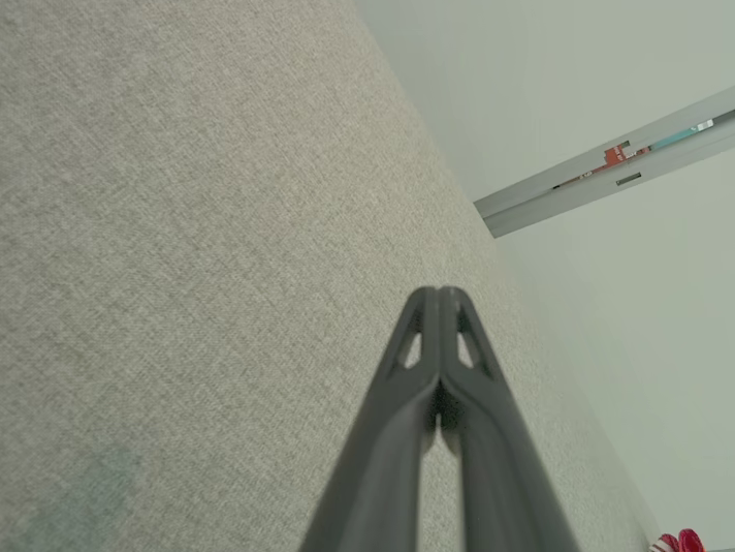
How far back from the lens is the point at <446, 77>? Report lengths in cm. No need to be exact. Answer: The point at <446, 77> sits about 70 centimetres away.
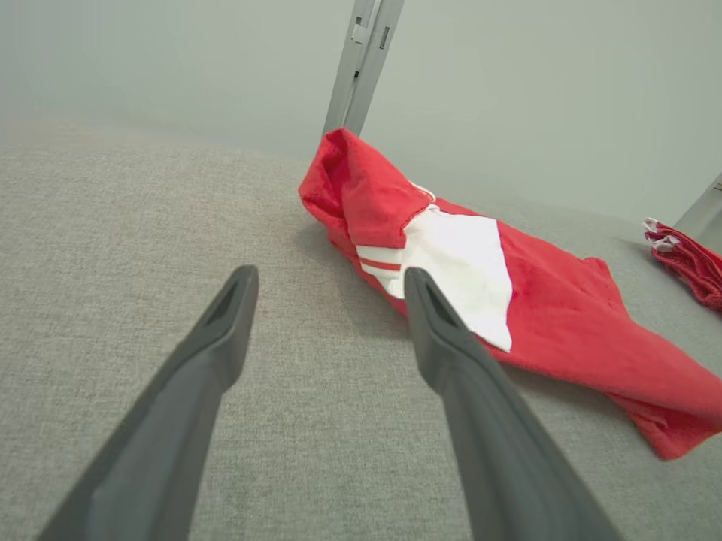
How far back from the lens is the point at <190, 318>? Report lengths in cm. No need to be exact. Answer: The point at <190, 318> sits about 20 centimetres away.
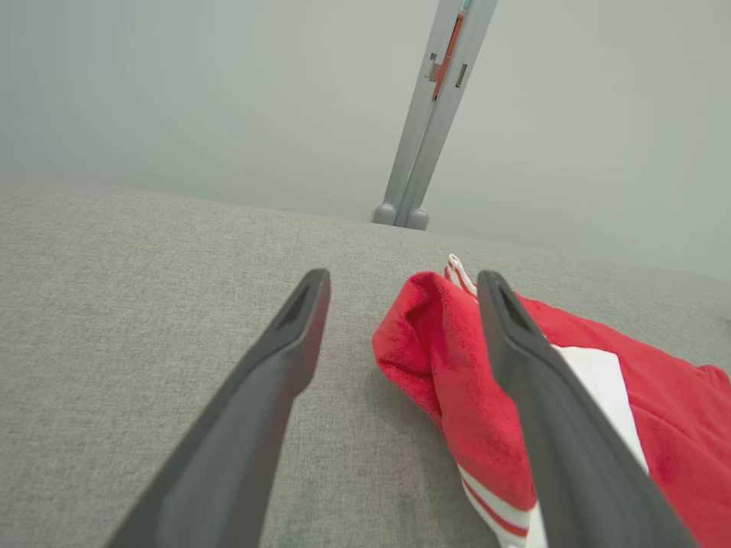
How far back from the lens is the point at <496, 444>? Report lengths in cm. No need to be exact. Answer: The point at <496, 444> sits about 14 centimetres away.
